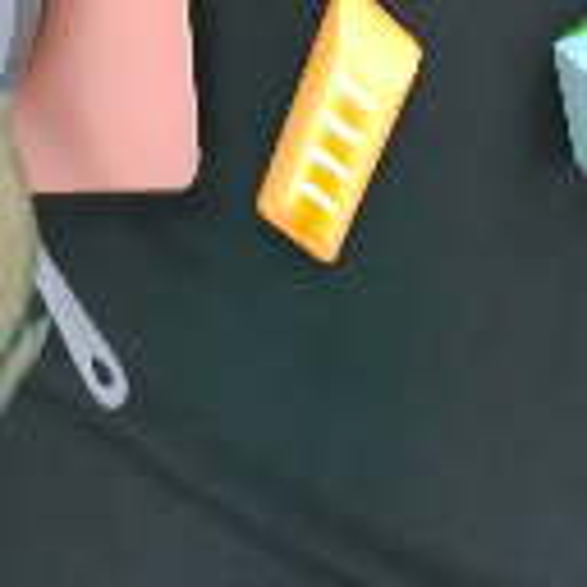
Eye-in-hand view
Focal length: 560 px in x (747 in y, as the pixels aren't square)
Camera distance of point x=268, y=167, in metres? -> roughly 0.300 m
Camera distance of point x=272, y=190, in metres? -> roughly 0.285 m
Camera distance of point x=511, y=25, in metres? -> roughly 0.280 m
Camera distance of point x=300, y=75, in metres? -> roughly 0.289 m
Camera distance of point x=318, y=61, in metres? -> roughly 0.271 m
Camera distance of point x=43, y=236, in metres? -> roughly 0.312 m
